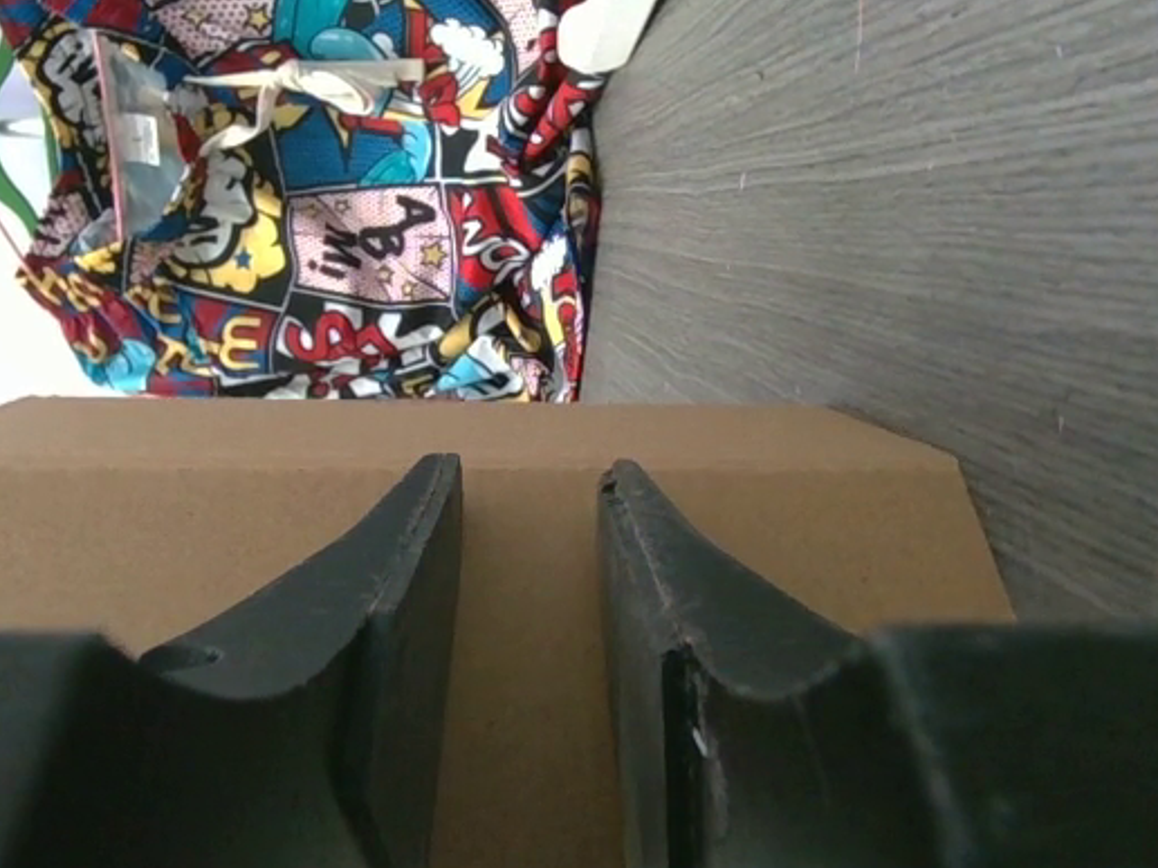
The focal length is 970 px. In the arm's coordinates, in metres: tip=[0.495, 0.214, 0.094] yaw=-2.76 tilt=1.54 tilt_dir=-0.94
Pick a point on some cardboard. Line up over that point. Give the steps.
Cardboard: pixel (108, 514)
Spot straight below the gripper: (553, 476)
Error right in the picture ≈ -0.005 m
Error up in the picture ≈ -0.008 m
Picture right, in the arm's axes = (cos(yaw), sin(yaw)) = (cos(-2.76), sin(-2.76)) = (-0.928, -0.372)
Picture up, in the arm's axes = (-sin(yaw), cos(yaw)) = (0.372, -0.928)
Move = error right · picture right + error up · picture up = -0.005 · (-0.928, -0.372) + (-0.008) · (0.372, -0.928) = (0.002, 0.009) m
Target = tip + move = (0.495, 0.214) + (0.002, 0.009) = (0.497, 0.223) m
Distance to move = √(0.002² + 0.009²) = 0.009 m
Lined up to begin with (within 0.02 m)? 0.009 < 0.02, so yes
